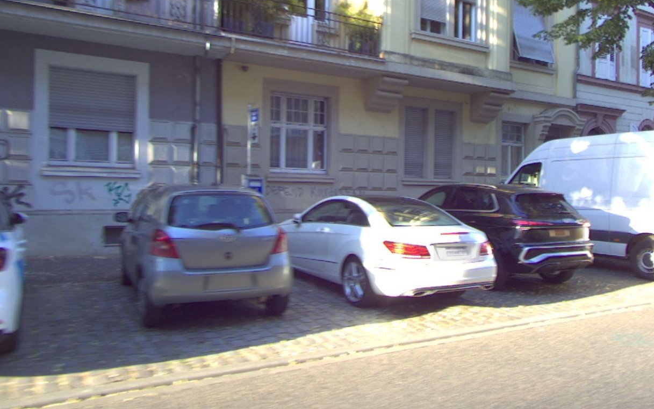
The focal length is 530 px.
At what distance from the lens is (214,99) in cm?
1190

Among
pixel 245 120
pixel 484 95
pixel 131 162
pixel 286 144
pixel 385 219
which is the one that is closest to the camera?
pixel 385 219

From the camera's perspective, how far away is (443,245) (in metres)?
6.46

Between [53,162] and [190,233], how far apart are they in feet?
21.2

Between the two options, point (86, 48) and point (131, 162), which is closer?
point (86, 48)

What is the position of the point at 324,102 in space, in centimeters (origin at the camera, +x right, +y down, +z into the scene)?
(-6, -249, 1345)

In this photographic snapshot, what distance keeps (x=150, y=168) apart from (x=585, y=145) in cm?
897

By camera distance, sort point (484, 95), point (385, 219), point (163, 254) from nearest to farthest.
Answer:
1. point (163, 254)
2. point (385, 219)
3. point (484, 95)

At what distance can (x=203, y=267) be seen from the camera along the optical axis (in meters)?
5.65

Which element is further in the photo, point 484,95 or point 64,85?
point 484,95

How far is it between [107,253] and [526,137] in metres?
12.8

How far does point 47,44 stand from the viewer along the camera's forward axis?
1026 cm

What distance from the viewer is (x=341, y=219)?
24.2ft

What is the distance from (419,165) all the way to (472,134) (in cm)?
212

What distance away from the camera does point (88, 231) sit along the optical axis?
34.9 ft

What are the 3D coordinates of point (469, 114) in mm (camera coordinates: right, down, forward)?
(4229, -2547, 15459)

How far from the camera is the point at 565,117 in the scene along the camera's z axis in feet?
56.5

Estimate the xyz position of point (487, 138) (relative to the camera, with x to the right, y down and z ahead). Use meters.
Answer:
(4.90, -1.94, 16.00)

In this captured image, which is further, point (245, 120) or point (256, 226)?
point (245, 120)

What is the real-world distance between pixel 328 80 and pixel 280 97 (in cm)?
132

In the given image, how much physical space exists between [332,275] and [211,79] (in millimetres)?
6345

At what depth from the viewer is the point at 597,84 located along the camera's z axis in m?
18.5

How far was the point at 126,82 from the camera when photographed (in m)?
11.1
